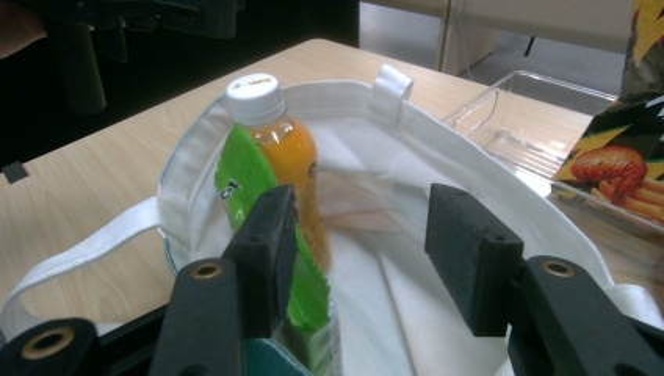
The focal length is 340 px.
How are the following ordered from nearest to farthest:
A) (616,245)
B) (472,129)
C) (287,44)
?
(616,245) < (472,129) < (287,44)

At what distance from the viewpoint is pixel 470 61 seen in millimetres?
1861

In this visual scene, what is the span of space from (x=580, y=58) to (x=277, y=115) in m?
2.355

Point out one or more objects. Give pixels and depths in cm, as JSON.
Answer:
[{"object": "shiny green packet", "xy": [249, 184], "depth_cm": 16.2}, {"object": "bottle", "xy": [285, 168], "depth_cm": 19.9}]

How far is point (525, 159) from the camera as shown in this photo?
377mm

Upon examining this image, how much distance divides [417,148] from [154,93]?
1.063 m

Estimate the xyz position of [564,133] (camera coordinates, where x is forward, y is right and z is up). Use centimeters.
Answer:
(40.6, 27.9, 6.6)

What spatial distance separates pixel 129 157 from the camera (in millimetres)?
433

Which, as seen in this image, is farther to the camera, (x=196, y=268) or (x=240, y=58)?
(x=240, y=58)

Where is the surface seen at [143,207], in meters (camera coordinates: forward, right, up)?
(0.195, -0.108, -0.011)

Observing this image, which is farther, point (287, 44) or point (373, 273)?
point (287, 44)

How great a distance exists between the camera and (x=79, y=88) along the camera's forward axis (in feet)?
0.796

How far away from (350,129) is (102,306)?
251mm

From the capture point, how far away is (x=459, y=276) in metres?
0.080

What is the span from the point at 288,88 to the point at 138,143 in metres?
0.307

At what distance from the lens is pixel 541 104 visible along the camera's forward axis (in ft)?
1.507

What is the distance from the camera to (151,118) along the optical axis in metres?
0.502

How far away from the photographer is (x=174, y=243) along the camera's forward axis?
0.186 m
